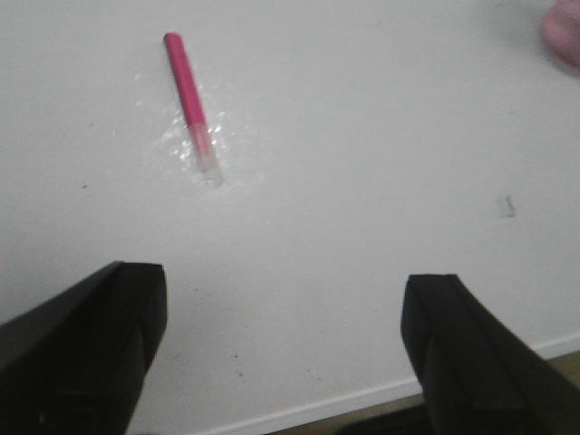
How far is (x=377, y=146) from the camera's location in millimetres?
346

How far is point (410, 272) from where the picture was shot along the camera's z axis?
310mm

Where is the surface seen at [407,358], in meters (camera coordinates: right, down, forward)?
(0.075, 0.104, 0.288)

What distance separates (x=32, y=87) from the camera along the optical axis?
0.369 metres

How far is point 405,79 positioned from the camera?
0.369 metres

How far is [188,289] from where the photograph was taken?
12.04 inches

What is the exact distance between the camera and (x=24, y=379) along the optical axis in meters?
0.068

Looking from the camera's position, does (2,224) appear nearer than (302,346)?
No

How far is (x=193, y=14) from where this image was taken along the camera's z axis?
1.304 ft

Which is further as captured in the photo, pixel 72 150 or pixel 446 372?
pixel 72 150

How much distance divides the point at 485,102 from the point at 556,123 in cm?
5.6

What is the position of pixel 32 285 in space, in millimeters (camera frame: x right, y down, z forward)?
(-177, 60, 308)

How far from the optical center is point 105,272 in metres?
0.101

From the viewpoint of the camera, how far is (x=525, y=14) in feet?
1.297

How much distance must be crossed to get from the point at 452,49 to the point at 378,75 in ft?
0.229

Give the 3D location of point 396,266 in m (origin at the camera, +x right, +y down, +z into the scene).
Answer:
(0.074, 0.049, 0.311)

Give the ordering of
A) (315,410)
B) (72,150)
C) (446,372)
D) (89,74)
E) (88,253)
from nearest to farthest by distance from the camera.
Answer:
(446,372) → (315,410) → (88,253) → (72,150) → (89,74)

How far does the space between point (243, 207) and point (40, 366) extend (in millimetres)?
257

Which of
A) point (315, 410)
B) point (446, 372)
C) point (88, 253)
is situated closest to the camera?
point (446, 372)

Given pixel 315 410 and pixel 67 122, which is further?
pixel 67 122

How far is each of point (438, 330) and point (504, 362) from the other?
0.042 ft

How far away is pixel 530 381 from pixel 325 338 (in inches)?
9.04

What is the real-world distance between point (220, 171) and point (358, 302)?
14.0 cm
